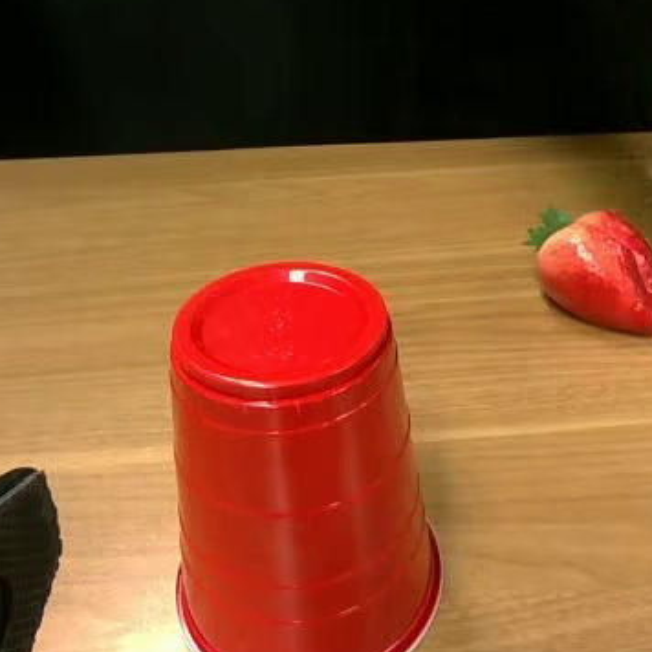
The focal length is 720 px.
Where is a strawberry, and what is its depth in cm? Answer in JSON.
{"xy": [597, 268], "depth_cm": 37.0}
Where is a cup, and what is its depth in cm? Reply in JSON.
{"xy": [310, 579], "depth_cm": 20.0}
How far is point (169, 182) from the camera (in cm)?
55.6
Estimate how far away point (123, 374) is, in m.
0.358
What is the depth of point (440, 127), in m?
0.689
